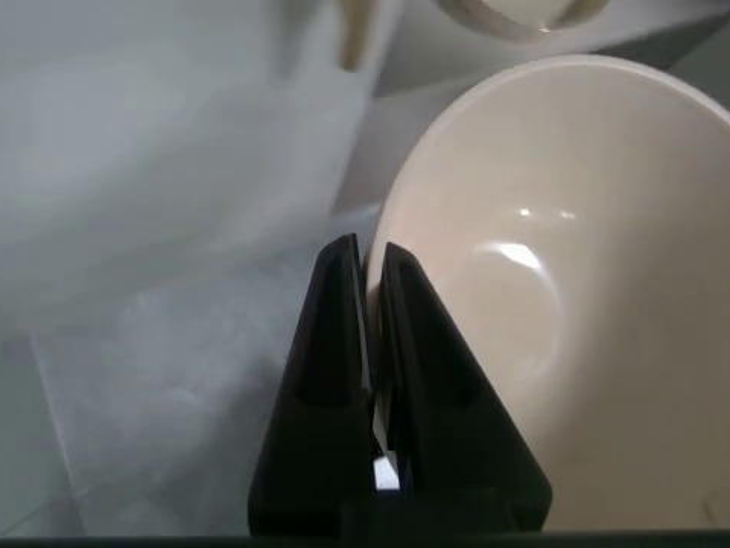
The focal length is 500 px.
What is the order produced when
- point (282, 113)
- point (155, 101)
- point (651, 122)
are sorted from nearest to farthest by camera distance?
1. point (651, 122)
2. point (155, 101)
3. point (282, 113)

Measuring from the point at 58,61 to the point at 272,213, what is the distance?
0.314m

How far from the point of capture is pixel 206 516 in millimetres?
671

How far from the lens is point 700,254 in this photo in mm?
154

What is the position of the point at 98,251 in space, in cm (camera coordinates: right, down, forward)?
(-22.3, -1.9, 39.7)

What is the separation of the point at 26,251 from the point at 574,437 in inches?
14.35

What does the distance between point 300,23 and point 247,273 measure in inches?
21.12

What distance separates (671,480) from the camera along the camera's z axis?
14.6 cm

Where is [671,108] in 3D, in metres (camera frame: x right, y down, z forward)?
(0.082, -0.044, 0.138)

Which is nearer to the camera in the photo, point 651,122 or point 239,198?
point 651,122

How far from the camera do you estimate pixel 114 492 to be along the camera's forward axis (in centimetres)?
64.4

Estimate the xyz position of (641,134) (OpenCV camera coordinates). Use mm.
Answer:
(78, -40, 145)

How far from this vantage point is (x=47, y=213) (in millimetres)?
295

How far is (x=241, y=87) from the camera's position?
0.249 metres

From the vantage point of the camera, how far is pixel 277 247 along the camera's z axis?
2.120ft

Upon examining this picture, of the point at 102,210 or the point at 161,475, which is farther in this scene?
the point at 161,475

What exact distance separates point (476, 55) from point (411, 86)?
64mm

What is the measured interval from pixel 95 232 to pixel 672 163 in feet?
1.173

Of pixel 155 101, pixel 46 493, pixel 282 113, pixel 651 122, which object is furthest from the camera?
pixel 46 493

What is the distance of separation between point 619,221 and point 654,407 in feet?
0.194

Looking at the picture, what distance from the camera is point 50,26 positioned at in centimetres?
16.1

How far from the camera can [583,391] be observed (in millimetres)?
168
